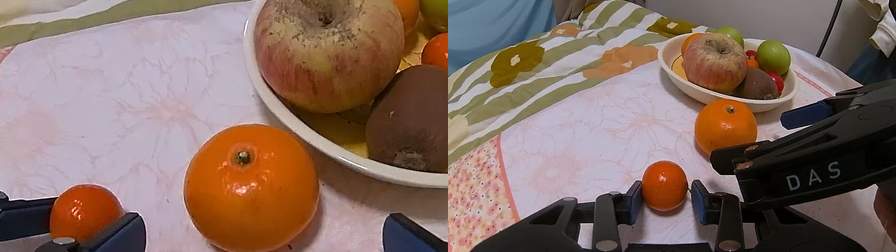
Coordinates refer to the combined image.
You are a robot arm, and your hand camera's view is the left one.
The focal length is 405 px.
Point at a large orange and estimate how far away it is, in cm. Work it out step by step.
Pixel: (251, 188)
Edges: (202, 235), (300, 143)
Size in the image = sqrt((300 - 202)^2 + (235 - 143)^2) = 134 px
True size: about 5.7 cm
Depth = focal length * true size / size in the image = 405 * 5.7 / 134 = 17.2 cm
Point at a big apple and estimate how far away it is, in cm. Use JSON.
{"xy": [328, 47], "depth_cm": 16.5}
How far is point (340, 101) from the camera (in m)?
0.178
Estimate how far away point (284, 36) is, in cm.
17.2
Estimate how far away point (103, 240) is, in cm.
10.4
